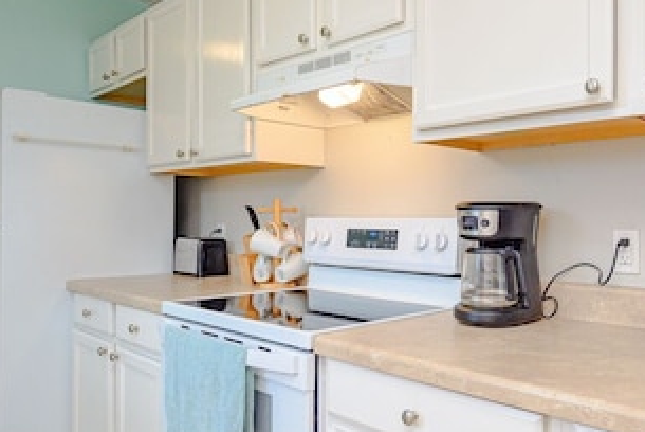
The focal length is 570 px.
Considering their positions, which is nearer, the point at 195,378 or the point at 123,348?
the point at 195,378

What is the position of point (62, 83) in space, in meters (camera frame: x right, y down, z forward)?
(-1.30, -0.67, 3.19)

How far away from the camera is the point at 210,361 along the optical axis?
62.0 inches

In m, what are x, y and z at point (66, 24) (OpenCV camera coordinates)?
(-1.28, -0.98, 3.20)

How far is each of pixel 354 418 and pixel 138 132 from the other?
77.8 inches

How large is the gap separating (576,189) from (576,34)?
1.65ft

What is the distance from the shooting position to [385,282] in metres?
1.89

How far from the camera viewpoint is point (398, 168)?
2054 millimetres

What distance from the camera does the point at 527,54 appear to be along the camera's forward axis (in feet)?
4.20

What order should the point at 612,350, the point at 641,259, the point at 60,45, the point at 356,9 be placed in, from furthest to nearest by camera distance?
the point at 60,45 > the point at 356,9 > the point at 641,259 > the point at 612,350

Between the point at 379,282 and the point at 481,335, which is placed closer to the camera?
the point at 481,335

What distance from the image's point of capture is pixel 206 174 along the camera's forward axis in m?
2.99

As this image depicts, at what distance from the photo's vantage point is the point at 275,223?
7.70ft

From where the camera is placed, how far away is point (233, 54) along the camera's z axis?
225 cm

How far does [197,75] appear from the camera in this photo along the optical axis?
96.5 inches

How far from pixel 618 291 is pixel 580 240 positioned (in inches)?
7.6

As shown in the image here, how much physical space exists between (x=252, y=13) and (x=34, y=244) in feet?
4.24

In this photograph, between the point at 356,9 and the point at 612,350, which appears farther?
the point at 356,9

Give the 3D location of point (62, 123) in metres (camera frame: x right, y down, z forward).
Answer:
(-1.05, -0.38, 2.58)

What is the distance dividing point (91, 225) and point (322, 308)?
1.34 m

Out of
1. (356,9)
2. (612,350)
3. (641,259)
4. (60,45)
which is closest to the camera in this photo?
(612,350)

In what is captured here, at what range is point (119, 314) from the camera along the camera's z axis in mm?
2231

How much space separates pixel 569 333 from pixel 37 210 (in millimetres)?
2137
